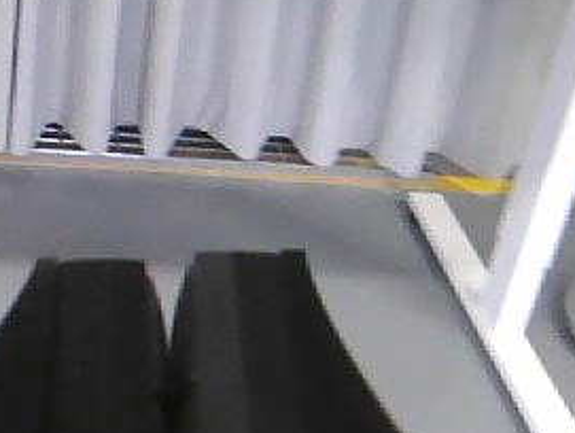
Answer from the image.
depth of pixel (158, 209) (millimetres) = 1769
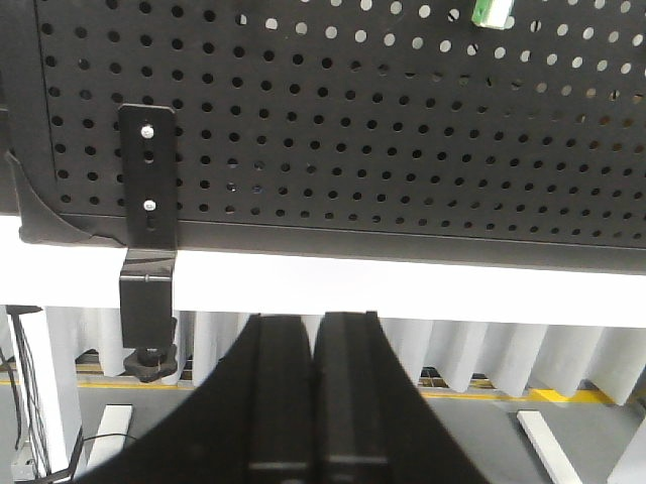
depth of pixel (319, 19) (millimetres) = 263
